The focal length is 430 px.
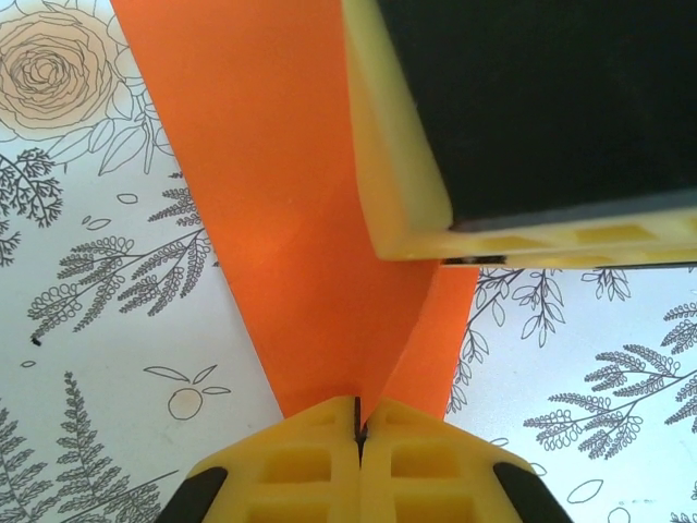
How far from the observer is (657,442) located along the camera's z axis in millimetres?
118

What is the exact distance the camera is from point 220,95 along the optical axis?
125mm

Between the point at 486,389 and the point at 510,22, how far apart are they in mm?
101

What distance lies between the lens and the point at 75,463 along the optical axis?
0.341 ft

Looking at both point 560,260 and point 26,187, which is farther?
point 26,187

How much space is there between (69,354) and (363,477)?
89 millimetres

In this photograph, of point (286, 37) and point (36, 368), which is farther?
point (286, 37)

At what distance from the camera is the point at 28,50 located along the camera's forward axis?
12.3 cm

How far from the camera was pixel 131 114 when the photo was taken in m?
0.122

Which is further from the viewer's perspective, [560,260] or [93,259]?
[93,259]

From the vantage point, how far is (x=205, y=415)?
109mm

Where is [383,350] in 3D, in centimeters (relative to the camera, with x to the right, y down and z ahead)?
(0.9, 2.4, 11.4)

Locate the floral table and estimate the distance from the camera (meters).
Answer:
(98, 360), 0.109 meters

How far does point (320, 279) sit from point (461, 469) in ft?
0.213

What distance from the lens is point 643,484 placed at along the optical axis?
0.380 ft

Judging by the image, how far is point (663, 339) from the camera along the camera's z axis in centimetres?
12.4

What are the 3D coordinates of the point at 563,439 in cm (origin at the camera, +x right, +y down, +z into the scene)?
(5.8, 4.9, 11.6)

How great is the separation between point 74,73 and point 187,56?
0.033 meters
